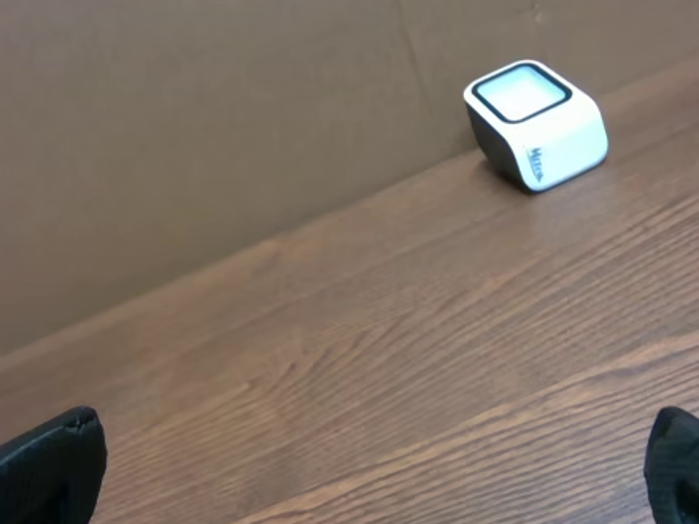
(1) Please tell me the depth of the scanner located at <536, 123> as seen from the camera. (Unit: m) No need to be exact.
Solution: about 0.46 m
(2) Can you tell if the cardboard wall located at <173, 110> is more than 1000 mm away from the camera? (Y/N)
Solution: N
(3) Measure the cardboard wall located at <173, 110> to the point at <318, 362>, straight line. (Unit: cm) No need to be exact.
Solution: about 35 cm
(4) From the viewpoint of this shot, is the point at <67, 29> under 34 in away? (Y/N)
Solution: Y
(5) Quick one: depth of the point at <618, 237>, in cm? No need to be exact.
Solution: about 38 cm
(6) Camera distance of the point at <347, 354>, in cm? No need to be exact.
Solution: about 39 cm
